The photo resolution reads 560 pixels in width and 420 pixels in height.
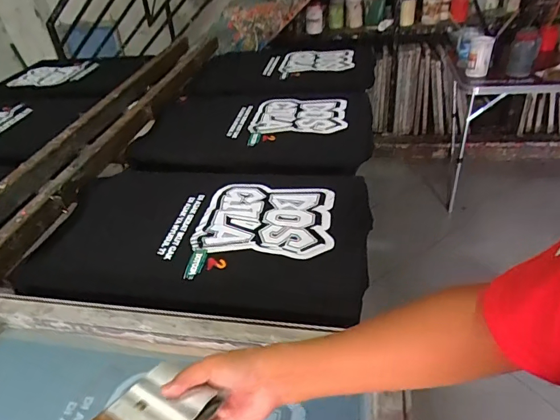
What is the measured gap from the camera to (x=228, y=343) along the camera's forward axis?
61.0 cm

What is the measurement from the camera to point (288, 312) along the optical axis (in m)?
0.693

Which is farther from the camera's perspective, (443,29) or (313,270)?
(443,29)

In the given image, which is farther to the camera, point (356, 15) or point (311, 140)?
point (356, 15)

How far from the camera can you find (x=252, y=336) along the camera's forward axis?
1.999ft

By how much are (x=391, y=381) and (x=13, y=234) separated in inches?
30.25

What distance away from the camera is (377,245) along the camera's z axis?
205.1 cm

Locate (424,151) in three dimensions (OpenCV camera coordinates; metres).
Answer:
(0.862, -0.349, 2.612)

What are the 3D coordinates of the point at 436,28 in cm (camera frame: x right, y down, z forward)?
(80.6, -93.7, 224.8)

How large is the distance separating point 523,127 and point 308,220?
2.104m

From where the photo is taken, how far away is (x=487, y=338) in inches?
15.80

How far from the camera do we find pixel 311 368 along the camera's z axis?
0.434 metres

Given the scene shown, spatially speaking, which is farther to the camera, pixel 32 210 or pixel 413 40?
pixel 413 40

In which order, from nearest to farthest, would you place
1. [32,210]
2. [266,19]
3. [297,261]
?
1. [297,261]
2. [32,210]
3. [266,19]

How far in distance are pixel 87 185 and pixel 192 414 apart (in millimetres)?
727

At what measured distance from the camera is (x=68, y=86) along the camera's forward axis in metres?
1.556

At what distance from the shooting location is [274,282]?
2.387ft

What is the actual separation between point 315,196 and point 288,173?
0.432 ft

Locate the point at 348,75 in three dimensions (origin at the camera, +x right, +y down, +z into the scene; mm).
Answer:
(223, -442, 1422)

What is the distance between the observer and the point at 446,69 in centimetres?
226.7

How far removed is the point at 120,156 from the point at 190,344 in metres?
0.701

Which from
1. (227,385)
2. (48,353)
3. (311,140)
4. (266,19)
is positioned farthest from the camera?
(266,19)

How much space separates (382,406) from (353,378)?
12.3cm
